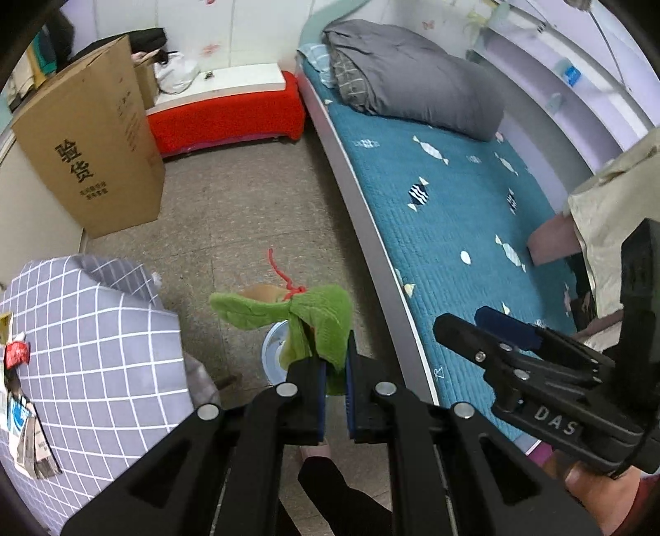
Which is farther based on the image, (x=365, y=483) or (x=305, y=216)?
(x=305, y=216)

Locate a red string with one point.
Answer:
[295, 290]

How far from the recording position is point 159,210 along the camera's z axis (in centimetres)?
99.2

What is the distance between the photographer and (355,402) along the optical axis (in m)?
0.074

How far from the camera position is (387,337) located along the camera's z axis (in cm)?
99.1

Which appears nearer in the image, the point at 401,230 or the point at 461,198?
the point at 401,230

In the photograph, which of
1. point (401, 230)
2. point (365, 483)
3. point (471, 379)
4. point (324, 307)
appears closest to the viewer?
point (324, 307)

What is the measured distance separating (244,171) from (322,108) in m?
0.521

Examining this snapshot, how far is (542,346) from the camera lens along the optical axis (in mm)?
127

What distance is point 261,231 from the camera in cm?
106.4

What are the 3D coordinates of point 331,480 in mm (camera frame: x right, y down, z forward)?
(-1, 578, 541)

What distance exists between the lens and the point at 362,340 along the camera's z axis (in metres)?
0.971

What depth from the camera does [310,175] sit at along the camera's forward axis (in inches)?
48.54

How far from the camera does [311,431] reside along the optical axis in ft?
0.211

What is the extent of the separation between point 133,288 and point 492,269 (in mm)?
958

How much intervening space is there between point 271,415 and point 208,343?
92.6 centimetres

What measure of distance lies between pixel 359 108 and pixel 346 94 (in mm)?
80

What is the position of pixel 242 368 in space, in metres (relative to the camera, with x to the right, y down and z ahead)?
(-0.327, 0.340, 0.842)
